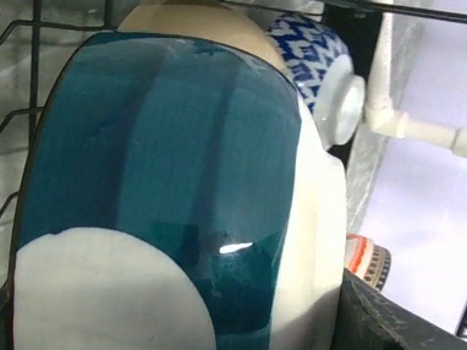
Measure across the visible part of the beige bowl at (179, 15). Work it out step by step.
Physical span ≈ 6.7 cm
Edges: (137, 7), (272, 41)
Apparent span = √((272 - 137)² + (41 - 7)²) = 139 px
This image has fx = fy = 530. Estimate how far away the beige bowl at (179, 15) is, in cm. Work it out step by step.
Depth = focal length × physical span / apparent span = 530 × 6.7 / 139 = 25.5 cm
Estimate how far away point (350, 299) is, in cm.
10.8
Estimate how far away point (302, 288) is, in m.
0.104
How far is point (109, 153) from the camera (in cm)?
9.5
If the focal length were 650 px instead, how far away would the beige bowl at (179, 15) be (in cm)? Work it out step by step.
Depth = focal length × physical span / apparent span = 650 × 6.7 / 139 = 31.3 cm
